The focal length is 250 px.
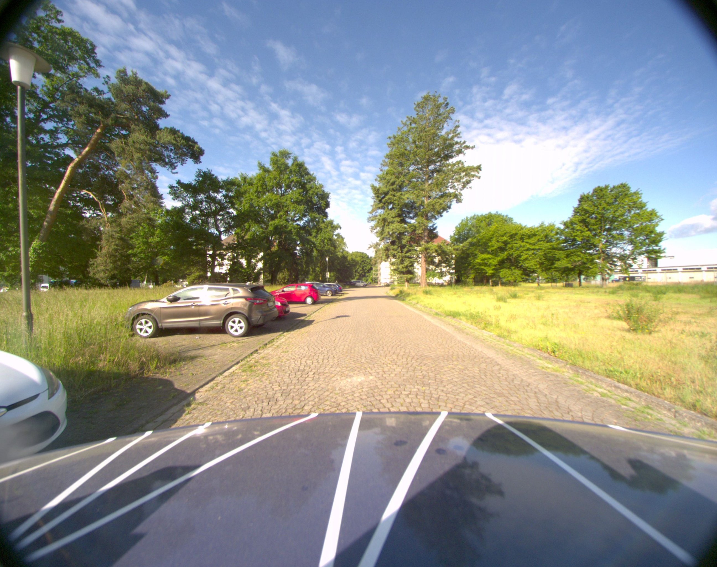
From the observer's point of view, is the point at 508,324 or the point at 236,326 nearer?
the point at 236,326

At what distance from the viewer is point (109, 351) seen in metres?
4.60

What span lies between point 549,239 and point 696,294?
21265 millimetres

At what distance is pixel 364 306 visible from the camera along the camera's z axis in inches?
636

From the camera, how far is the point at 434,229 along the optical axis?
131 feet

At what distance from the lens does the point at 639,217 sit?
24587mm

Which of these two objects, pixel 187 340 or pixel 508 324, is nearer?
pixel 187 340

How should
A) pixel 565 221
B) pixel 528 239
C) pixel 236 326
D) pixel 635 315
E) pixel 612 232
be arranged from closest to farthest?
1. pixel 236 326
2. pixel 635 315
3. pixel 612 232
4. pixel 565 221
5. pixel 528 239

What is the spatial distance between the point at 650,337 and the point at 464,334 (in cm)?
448

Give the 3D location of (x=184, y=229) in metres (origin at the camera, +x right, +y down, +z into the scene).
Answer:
(-23.11, -7.46, 33.09)

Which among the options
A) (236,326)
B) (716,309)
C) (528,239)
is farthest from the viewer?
(528,239)

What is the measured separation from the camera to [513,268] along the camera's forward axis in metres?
42.8

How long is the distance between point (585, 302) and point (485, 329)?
12.2 m

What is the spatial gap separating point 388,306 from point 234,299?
415 inches

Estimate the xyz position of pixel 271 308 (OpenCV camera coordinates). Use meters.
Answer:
(-2.91, 0.73, 8.29)

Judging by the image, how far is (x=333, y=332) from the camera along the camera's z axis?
813 centimetres

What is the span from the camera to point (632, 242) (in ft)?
79.6

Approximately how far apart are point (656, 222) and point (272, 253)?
51005mm

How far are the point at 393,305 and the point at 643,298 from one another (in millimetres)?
17857

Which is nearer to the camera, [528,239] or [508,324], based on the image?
[508,324]

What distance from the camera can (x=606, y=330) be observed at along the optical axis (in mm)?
7792

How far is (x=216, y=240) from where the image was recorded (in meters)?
32.0

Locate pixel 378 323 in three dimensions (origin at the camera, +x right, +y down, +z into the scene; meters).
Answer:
(0.72, 1.42, 9.63)
